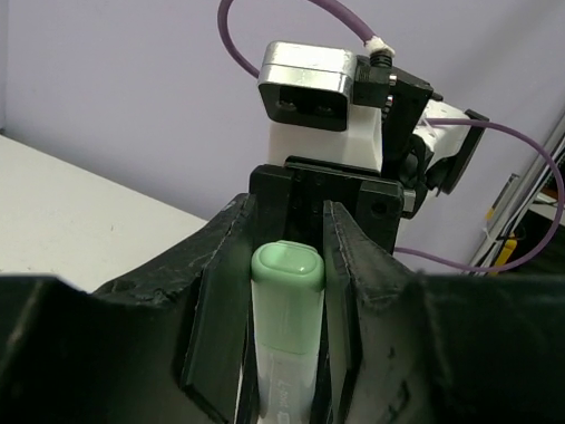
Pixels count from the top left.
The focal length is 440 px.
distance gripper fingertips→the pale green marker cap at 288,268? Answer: ~0.03 metres.
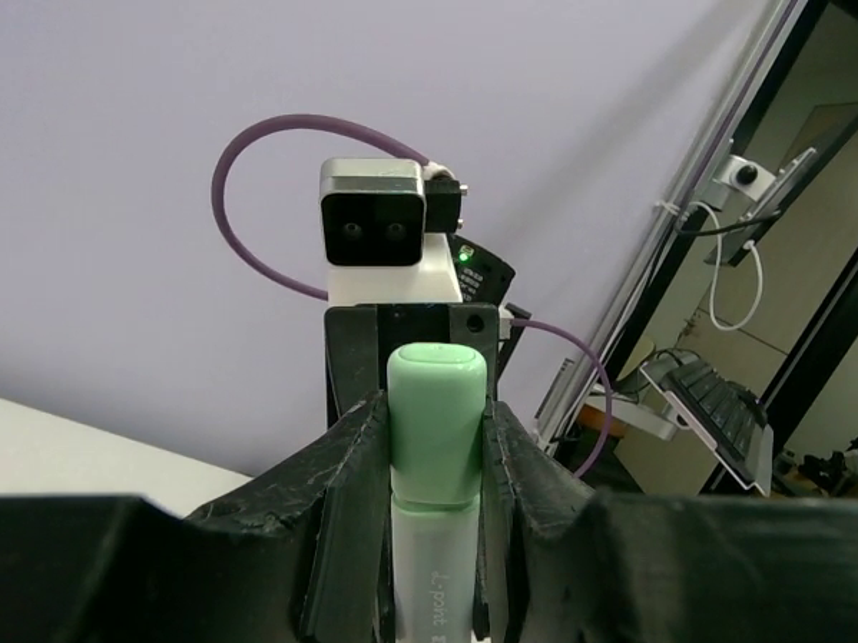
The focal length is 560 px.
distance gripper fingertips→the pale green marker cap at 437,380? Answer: ~0.02 metres.
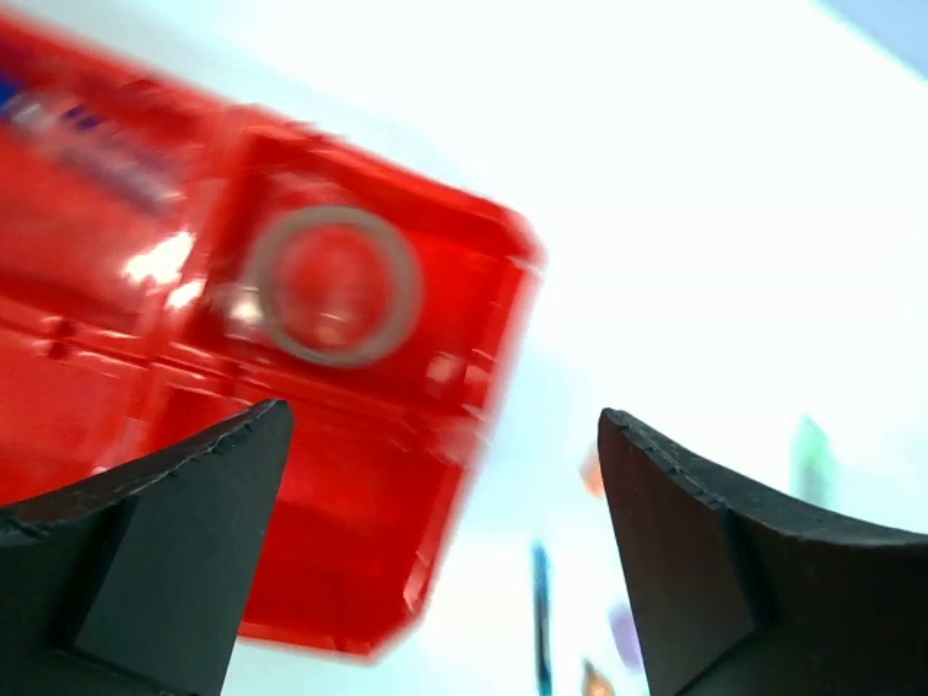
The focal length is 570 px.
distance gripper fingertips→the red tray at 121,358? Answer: ~0.18 metres.
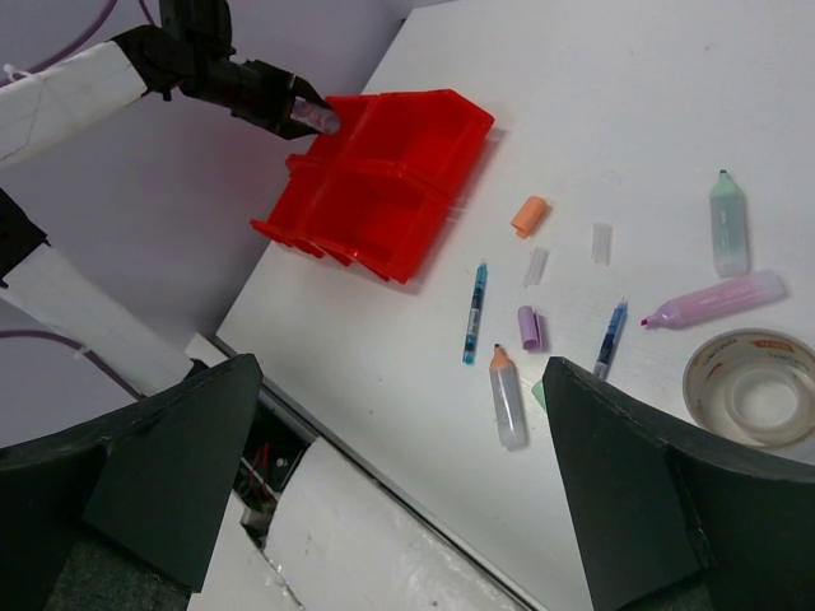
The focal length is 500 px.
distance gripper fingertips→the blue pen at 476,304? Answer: ~0.40 metres.
